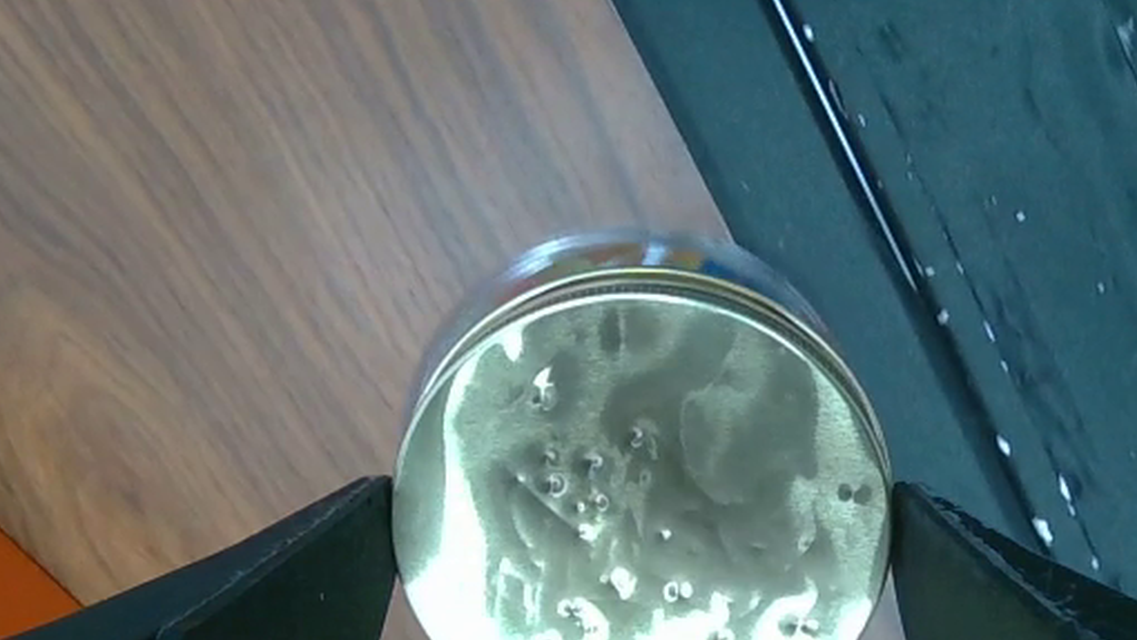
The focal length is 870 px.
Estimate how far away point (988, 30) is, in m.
0.192
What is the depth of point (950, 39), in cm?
19.3
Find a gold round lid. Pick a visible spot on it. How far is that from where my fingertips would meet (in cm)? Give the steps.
Where the fingertips would meet: at (644, 501), depth ~ 14.8 cm
Gold round lid: at (645, 478), depth ~ 13.0 cm
Forward = object depth - fingertip depth = 13.0 - 14.8 = -1.8 cm
Right of the fingertips ~ 0.1 cm
Down from the fingertips ~ -0.6 cm
Total distance = sqrt(forward**2 + right**2 + down**2) = sqrt((-1.8)**2 + 0.1**2 + (-0.6)**2) = 1.9 cm
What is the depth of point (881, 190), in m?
0.202
